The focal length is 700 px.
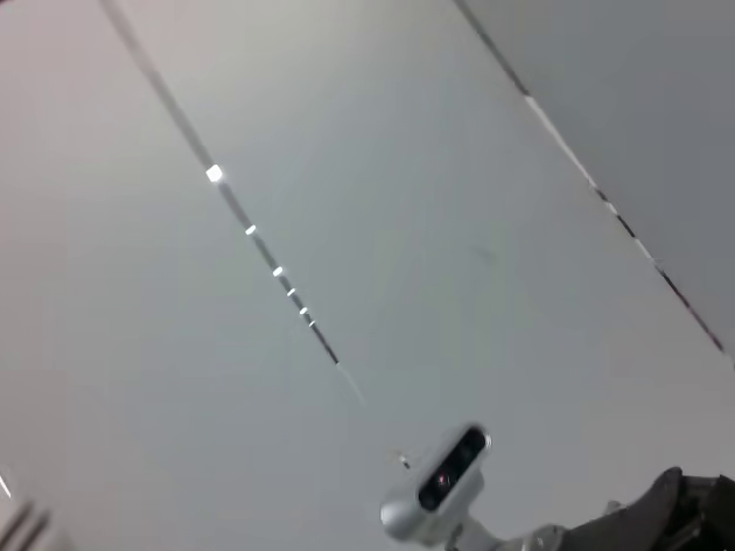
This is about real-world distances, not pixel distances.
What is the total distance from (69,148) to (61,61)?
11.7 cm

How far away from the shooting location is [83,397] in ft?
2.797

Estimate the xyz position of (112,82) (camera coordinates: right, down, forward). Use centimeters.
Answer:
(-32.4, -24.6, 91.0)

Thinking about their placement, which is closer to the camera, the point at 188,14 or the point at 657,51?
the point at 657,51

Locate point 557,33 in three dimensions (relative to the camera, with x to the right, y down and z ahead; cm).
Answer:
(22.8, -29.1, 85.6)

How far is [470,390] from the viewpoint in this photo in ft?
2.824

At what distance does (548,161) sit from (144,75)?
1.737 feet

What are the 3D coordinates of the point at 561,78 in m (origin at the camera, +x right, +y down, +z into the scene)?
(0.239, -0.243, 0.876)

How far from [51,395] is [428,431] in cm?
45.2

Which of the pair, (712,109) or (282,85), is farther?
(282,85)

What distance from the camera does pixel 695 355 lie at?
34.22 inches

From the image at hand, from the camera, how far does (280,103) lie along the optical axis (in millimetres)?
911

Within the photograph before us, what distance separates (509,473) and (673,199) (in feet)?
1.233

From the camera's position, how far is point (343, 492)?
2.755 feet

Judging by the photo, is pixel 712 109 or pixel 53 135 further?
pixel 53 135

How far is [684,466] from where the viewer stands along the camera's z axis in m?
0.849

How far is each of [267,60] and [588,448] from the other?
0.630 metres

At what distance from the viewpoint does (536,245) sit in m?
0.890

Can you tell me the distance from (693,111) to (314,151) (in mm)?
441

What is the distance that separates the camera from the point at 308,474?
84.3cm

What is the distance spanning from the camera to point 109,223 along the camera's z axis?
883 mm
